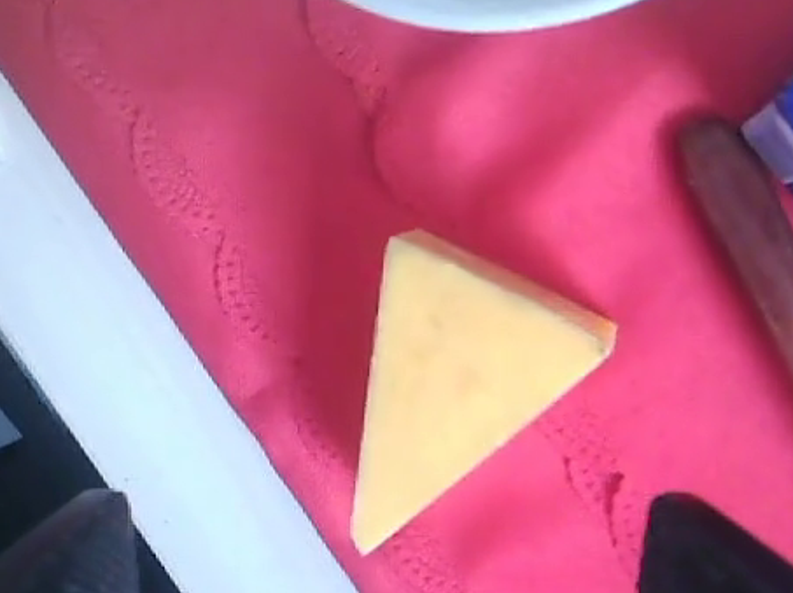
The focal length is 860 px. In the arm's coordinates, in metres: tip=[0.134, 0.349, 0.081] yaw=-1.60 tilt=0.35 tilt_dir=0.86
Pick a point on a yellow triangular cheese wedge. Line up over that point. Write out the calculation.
Yellow triangular cheese wedge: at (477, 348)
Where the gripper would land: (465, 440)
Gap right in the picture ≈ 0.001 m
Gap up in the picture ≈ 0.019 m
Picture right, in the arm's axes = (cos(yaw), sin(yaw)) = (cos(-1.60), sin(-1.60)) = (-0.029, -1.000)
Picture up, in the arm's axes = (-sin(yaw), cos(yaw)) = (1.000, -0.029)
Move = gap right × picture right + gap up × picture up = 0.001 × (-0.029, -1.000) + 0.019 × (1.000, -0.029) = (0.019, -0.002) m
New position = tip + move = (0.134, 0.349) + (0.019, -0.002) = (0.153, 0.347) m
Distance to move = √(0.019² + (-0.002)²) = 0.019 m
Lined up to begin with (within 0.02 m)? 0.019 < 0.02, so yes
